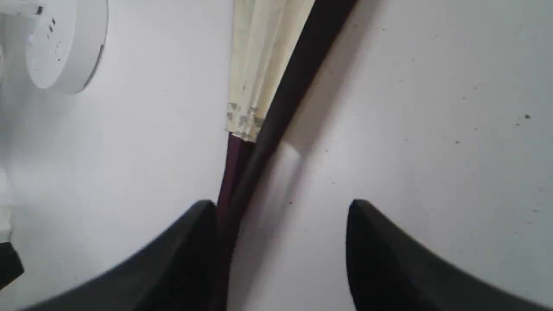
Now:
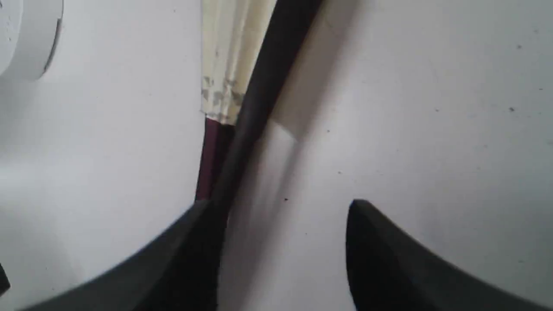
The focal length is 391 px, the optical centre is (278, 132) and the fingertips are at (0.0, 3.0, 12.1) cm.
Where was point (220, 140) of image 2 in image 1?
[242, 153]
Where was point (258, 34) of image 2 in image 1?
[277, 75]
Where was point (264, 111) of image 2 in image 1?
[279, 133]
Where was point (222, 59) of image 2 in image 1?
[248, 91]
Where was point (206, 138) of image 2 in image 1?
[229, 151]
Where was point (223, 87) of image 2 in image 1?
[248, 113]
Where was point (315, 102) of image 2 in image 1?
[318, 128]
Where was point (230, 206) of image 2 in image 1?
[247, 208]
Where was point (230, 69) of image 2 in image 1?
[254, 99]
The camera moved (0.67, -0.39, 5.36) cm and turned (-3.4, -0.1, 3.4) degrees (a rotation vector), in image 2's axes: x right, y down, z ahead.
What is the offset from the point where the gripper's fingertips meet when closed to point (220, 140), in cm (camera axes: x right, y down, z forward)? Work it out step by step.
Match in image 1: (242, 153)
Lens distortion: small
Corrected for the turn = (242, 153) rotated by (3.4, 0.1, -3.4) degrees = (243, 132)
Parallax in x = 243 − 220 = 23 px
Pixels from centre = 243 − 278 = -35 px
Depth = (focal length × move right − pixels from centre × move ahead) / parallax = (391 × 0.67 − (-35) × 5.36) / 23 = (261.97 − (-187.6)) / 23 = 449.57 / 23 = 19.5 cm
Right of the camera = (x − centre x) × depth / focal length = (220 − 278) × 19.5 / 391 = -2.9 cm
Down from the camera = (y − centre y) × depth / focal length = (140 − 132) × 19.5 / 391 = 0.4 cm
From the fingertips = (right, down, depth) − fingertips = (-2.9, 0.4, 19.5) − (0.0, 3.0, 12.1) = (-2.9, -2.6, 7.4) cm
Would closing now pinch that exact spot? no
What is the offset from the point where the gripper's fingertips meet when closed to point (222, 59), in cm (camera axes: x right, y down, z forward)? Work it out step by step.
Match in image 1: (248, 91)
Lens distortion: small
Corrected for the turn = (248, 91) rotated by (3.4, 0.1, -3.4) degrees = (245, 69)
Parallax in x = 245 − 222 = 23 px
Pixels from centre = 245 − 278 = -33 px
Depth = (focal length × move right − pixels from centre × move ahead) / parallax = (391 × 0.67 − (-33) × 5.36) / 23 = (261.97 − (-176.88)) / 23 = 438.85 / 23 = 19.1 cm
Right of the camera = (x − centre x) × depth / focal length = (222 − 278) × 19.1 / 391 = -2.7 cm
Down from the camera = (y − centre y) × depth / focal length = (59 − 132) × 19.1 / 391 = -3.6 cm
From the fingertips = (right, down, depth) − fingertips = (-2.7, -3.6, 19.1) − (0.0, 3.0, 12.1) = (-2.7, -6.6, 7.0) cm
Would closing now pinch that exact spot? no
